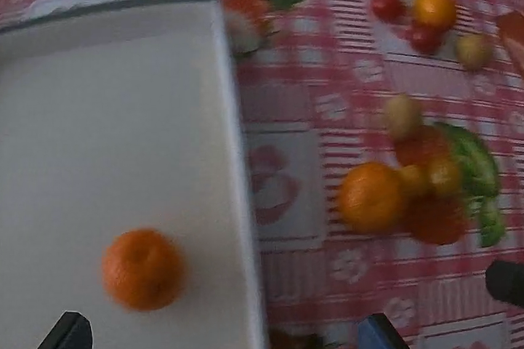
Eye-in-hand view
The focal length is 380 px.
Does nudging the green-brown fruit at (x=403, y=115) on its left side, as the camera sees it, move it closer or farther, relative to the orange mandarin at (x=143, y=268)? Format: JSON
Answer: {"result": "farther"}
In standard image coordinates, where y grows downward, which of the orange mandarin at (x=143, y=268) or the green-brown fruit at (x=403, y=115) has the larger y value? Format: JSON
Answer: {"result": "the orange mandarin"}
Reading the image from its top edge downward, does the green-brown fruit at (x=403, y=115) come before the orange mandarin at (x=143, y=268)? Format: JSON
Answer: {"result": "yes"}
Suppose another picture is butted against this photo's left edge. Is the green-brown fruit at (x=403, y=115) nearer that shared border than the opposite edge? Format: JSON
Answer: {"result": "no"}
